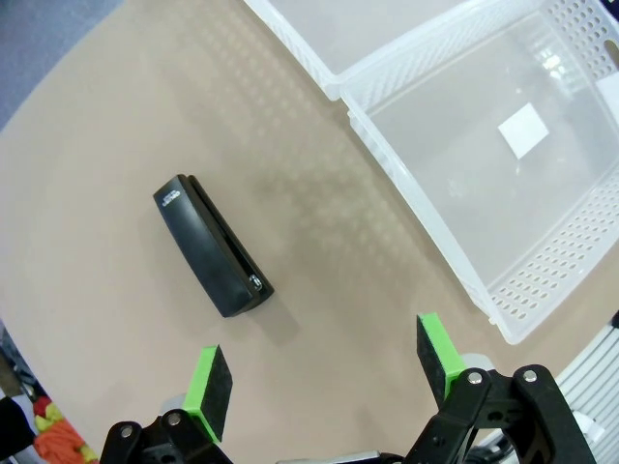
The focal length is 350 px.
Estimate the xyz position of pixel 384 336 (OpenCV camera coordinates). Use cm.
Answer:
(7.0, 8.3, 28.8)

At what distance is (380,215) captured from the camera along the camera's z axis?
11.12 inches

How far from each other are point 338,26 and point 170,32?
0.16 metres

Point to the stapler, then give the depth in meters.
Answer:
(211, 246), 0.231 meters

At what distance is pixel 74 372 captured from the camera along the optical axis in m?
0.26

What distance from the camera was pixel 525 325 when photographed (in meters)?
0.21

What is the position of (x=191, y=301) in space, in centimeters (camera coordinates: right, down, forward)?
(-9.0, 5.0, 27.2)

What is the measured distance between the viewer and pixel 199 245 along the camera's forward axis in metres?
0.23

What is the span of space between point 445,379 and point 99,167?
29.4cm

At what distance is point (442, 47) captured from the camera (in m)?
0.24

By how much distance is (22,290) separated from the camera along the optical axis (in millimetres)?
256

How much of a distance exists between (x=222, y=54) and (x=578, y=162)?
1.217 ft

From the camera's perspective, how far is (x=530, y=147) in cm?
28.4

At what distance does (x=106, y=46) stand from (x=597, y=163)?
52.2 centimetres

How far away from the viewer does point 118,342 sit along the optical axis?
265mm
